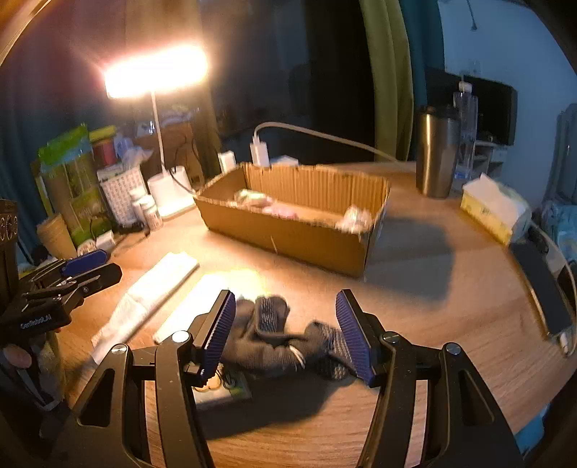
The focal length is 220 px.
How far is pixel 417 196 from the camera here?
35.4 centimetres

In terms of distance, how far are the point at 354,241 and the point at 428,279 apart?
10.8 centimetres

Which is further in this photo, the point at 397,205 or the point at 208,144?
the point at 208,144

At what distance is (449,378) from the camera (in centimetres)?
4.5

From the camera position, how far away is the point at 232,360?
130mm

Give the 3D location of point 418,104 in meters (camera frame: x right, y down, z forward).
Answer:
(0.600, -0.588, 0.736)

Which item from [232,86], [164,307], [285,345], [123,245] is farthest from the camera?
[232,86]

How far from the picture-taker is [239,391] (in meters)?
0.13

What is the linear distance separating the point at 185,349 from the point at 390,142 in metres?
1.00

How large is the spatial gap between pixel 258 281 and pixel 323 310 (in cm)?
8.3

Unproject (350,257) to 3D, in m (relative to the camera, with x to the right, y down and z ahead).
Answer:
(0.064, 0.021, 0.212)

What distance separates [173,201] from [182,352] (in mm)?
435

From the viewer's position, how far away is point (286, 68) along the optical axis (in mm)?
671

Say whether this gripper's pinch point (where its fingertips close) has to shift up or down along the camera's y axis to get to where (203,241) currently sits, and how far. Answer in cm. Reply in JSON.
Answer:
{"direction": "up", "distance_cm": 2.8}

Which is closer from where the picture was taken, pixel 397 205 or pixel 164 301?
pixel 164 301

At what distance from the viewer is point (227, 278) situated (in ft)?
0.85

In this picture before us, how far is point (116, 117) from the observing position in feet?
1.27

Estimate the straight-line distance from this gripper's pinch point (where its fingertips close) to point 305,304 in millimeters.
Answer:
94

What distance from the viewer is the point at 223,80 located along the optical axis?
0.62 m

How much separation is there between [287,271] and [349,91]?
0.88 metres

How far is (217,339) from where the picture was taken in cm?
8.2

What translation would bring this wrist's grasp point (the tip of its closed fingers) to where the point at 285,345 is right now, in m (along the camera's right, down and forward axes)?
(-0.001, 0.048, 0.027)

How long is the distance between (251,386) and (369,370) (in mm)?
130

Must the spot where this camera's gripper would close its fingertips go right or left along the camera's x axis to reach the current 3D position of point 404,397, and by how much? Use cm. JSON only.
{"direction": "right", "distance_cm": 3.2}

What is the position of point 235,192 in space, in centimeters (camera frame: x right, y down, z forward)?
(-9.0, -7.8, 38.7)

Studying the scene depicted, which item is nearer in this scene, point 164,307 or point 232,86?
point 164,307

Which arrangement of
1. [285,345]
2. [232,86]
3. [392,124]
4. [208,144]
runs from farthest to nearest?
[392,124] > [232,86] > [208,144] > [285,345]
